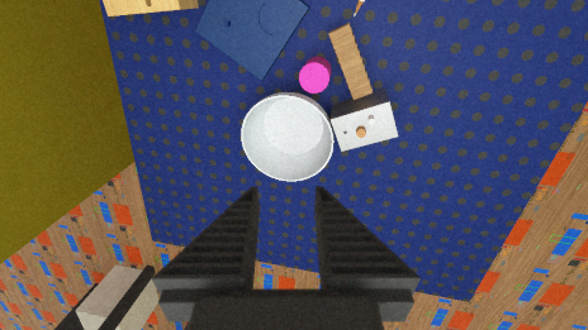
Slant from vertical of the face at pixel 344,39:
90 deg
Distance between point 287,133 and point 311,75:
12.4 centimetres
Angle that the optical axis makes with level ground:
59 deg
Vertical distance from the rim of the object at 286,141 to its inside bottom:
5.7 centimetres
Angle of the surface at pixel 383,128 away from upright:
90 deg
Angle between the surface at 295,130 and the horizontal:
0 deg
